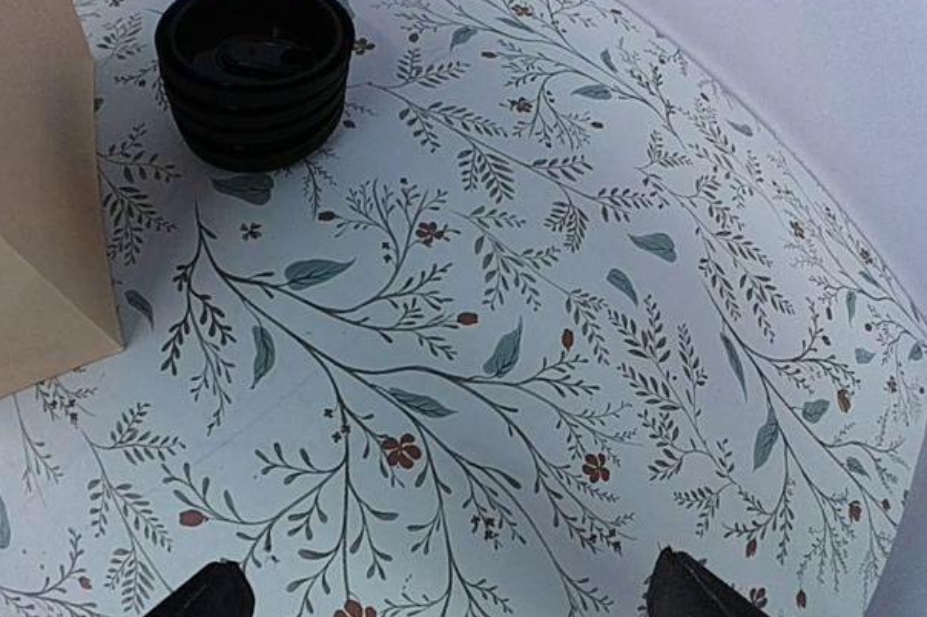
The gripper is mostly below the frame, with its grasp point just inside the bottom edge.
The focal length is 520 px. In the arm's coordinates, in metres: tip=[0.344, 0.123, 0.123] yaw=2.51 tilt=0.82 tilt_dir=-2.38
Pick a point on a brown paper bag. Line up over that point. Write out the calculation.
Brown paper bag: pixel (29, 296)
Where the gripper would land: (393, 552)
Error right in the picture ≈ -0.133 m
Error up in the picture ≈ 0.076 m
Picture right, in the arm's axes = (cos(yaw), sin(yaw)) = (cos(2.51), sin(2.51)) = (-0.807, 0.590)
Picture up, in the arm's axes = (-sin(yaw), cos(yaw)) = (-0.590, -0.807)
Move = error right * picture right + error up * picture up = -0.133 * (-0.807, 0.590) + 0.076 * (-0.590, -0.807) = (0.062, -0.140) m
New position = tip + move = (0.344, 0.123) + (0.062, -0.140) = (0.406, -0.017) m
Length of the move = sqrt(0.062^2 + (-0.140)^2) = 0.153 m
Lined up before moving (within 0.02 m)? 0.153 >= 0.02, so no
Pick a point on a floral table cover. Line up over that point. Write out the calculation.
Floral table cover: pixel (551, 329)
Where the gripper would land: (393, 552)
Error right in the picture ≈ 0.075 m
Error up in the picture ≈ 0.102 m
Picture right, in the arm's axes = (cos(yaw), sin(yaw)) = (cos(2.51), sin(2.51)) = (-0.807, 0.590)
Picture up, in the arm's axes = (-sin(yaw), cos(yaw)) = (-0.590, -0.807)
Move = error right * picture right + error up * picture up = 0.075 * (-0.807, 0.590) + 0.102 * (-0.590, -0.807) = (-0.121, -0.038) m
New position = tip + move = (0.344, 0.123) + (-0.121, -0.038) = (0.223, 0.085) m
Length of the move = sqrt((-0.121)^2 + (-0.038)^2) = 0.127 m
Lined up before moving (within 0.02 m)? 0.127 >= 0.02, so no
